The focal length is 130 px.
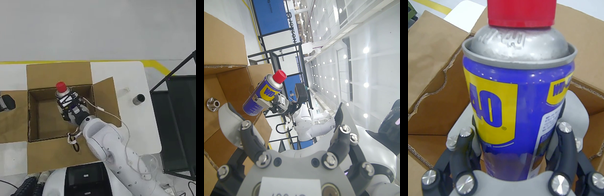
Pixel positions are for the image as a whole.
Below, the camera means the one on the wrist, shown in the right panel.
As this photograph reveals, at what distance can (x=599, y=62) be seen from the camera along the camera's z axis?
187mm

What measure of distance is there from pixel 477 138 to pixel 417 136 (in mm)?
226

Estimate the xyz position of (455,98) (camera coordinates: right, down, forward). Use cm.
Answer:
(-12.1, 0.2, 30.8)

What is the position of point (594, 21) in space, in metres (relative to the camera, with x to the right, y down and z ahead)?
(0.155, -0.135, 0.198)

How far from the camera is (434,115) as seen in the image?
0.276 m

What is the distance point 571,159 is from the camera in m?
0.064

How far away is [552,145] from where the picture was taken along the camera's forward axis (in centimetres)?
8.8

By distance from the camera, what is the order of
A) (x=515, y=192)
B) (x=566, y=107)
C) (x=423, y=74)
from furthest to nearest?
(x=423, y=74) → (x=566, y=107) → (x=515, y=192)

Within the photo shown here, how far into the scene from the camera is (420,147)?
0.735 feet

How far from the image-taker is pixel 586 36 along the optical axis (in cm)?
19.8

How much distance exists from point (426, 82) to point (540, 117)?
23.5 cm

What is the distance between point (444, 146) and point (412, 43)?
220 millimetres

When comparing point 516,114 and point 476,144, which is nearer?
point 516,114

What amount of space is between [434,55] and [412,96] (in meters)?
0.083

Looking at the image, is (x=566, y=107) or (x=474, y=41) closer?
(x=474, y=41)

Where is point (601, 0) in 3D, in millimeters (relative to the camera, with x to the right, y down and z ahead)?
(1132, -1169, 1293)

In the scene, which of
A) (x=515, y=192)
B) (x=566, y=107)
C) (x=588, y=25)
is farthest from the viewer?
(x=588, y=25)

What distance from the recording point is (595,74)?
7.35 inches

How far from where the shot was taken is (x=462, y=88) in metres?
0.311

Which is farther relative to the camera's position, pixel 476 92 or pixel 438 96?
pixel 438 96

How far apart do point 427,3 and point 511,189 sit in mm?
2074

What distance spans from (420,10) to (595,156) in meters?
2.035

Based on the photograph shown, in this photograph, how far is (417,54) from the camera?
246mm
